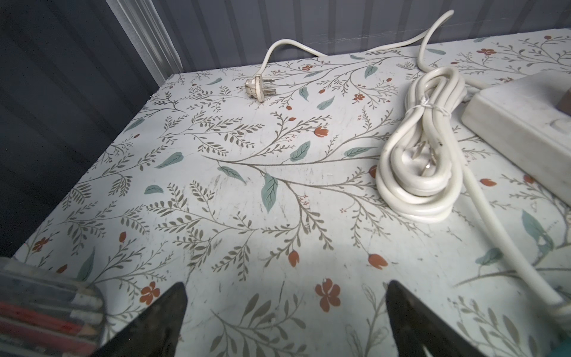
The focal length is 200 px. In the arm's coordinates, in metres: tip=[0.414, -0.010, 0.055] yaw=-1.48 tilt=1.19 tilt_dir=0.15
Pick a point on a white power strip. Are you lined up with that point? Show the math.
White power strip: at (512, 114)
Spot straight below the gripper: (295, 313)
Gap right in the picture ≈ 0.182 m
Gap up in the picture ≈ 0.113 m
Picture right, in the arm's axes = (cos(yaw), sin(yaw)) = (cos(-1.48), sin(-1.48)) = (0.091, -0.996)
Picture up, in the arm's axes = (-sin(yaw), cos(yaw)) = (0.996, 0.091)
Move = gap right · picture right + gap up · picture up = 0.182 · (0.091, -0.996) + 0.113 · (0.996, 0.091) = (0.129, -0.171) m
Goal = tip + move = (0.414, -0.010) + (0.129, -0.171) = (0.543, -0.181) m
Length of the move = √(0.129² + (-0.171)²) = 0.214 m
Lined up (within 0.02 m)? 0.214 ≥ 0.02, so no
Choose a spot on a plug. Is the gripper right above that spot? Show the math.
Plug: at (256, 91)
Spot straight below the gripper: (295, 313)
Gap right in the picture ≈ -0.035 m
Gap up in the picture ≈ 0.223 m
Picture right, in the arm's axes = (cos(yaw), sin(yaw)) = (cos(-1.48), sin(-1.48)) = (0.091, -0.996)
Picture up, in the arm's axes = (-sin(yaw), cos(yaw)) = (0.996, 0.091)
Move = gap right · picture right + gap up · picture up = -0.035 · (0.091, -0.996) + 0.223 · (0.996, 0.091) = (0.219, 0.055) m
Goal = tip + move = (0.414, -0.010) + (0.219, 0.055) = (0.633, 0.045) m
Length of the move = √(0.219² + 0.055²) = 0.226 m
Lined up (within 0.02 m)? 0.226 ≥ 0.02, so no
